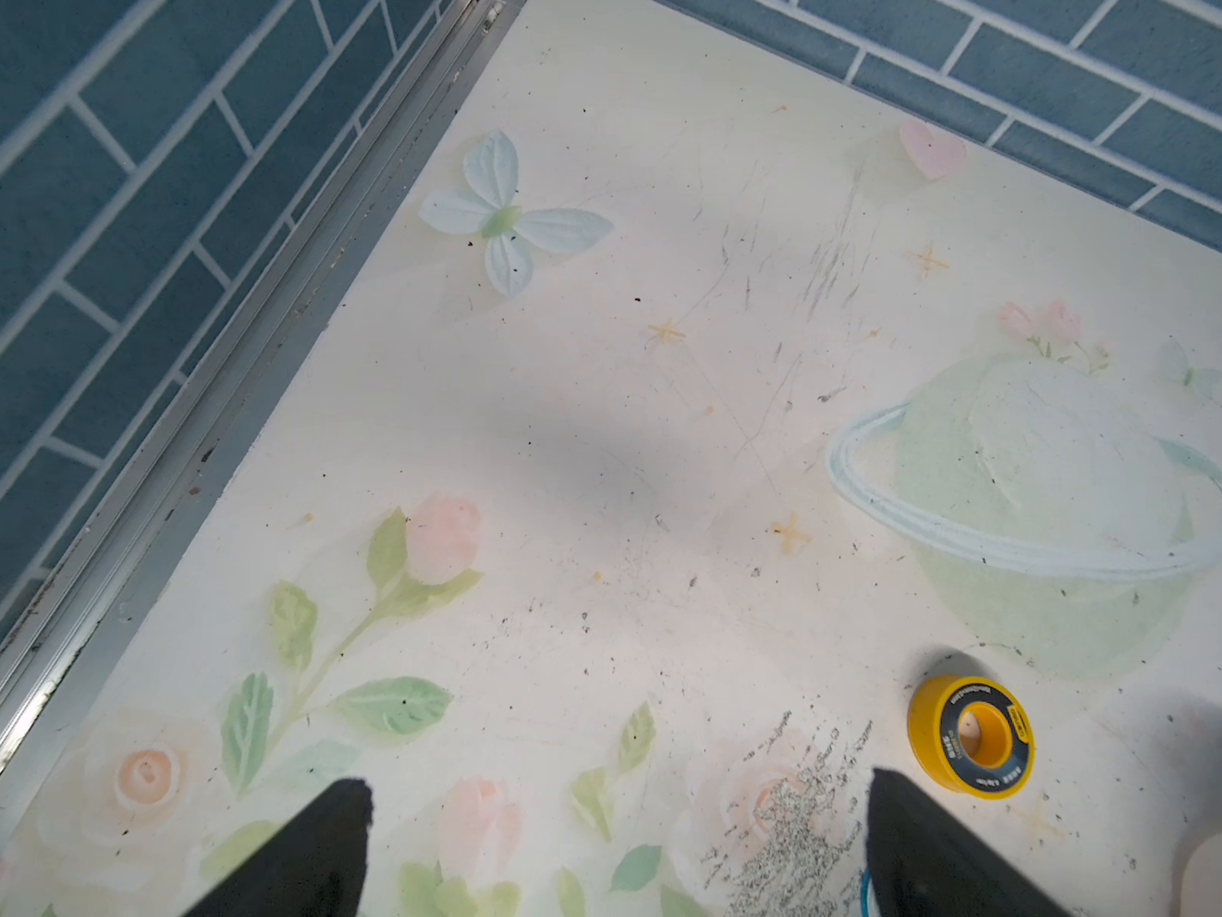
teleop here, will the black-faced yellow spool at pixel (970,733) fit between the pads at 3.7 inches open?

Yes

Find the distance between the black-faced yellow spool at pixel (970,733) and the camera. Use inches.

10.6

